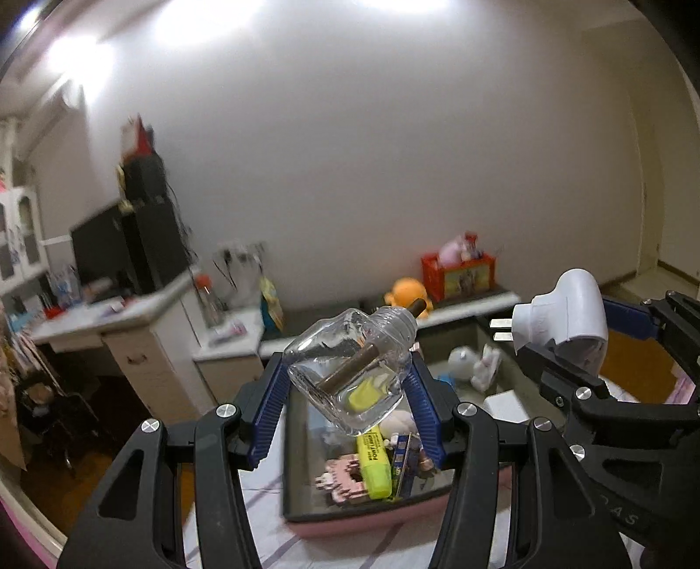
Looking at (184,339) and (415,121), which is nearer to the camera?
(184,339)

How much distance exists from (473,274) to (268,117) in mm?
1186

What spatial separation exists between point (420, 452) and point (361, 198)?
113.5 cm

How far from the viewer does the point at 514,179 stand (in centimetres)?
120.9

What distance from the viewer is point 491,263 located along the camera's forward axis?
1134mm

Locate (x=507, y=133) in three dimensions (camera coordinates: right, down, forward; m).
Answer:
(0.907, -0.859, 1.112)

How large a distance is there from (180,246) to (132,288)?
321 millimetres

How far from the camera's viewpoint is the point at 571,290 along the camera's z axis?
9.1cm

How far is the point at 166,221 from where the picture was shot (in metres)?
0.978

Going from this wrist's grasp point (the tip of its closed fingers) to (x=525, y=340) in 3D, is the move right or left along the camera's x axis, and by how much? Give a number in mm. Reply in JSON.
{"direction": "right", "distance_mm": 86}

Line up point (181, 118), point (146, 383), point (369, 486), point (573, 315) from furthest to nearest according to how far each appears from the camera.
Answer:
point (181, 118) > point (146, 383) > point (369, 486) > point (573, 315)

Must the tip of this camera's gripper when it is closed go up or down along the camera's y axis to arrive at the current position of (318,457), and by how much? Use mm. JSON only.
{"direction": "down", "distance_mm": 138}

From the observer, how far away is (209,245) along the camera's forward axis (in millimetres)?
1196

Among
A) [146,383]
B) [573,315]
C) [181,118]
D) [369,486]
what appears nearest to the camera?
[573,315]

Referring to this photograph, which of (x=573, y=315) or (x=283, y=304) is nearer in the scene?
(x=573, y=315)

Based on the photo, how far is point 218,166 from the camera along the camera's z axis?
106.5 cm

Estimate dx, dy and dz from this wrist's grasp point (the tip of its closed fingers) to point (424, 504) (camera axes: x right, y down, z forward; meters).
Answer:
(0.062, 0.130, 0.019)

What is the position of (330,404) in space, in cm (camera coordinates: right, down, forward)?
(-0.5, 4.3, 9.4)

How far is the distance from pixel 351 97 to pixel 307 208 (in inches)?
22.73

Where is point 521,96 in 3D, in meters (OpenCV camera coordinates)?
(1.048, -1.130, 1.023)

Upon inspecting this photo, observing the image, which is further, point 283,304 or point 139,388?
point 283,304

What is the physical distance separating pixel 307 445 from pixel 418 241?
1181 millimetres

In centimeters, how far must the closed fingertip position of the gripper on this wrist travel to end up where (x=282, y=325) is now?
110.7

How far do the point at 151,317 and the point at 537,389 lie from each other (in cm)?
102.1

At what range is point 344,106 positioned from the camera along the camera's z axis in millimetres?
1027

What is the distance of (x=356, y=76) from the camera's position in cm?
97.4

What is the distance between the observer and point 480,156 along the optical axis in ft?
3.792
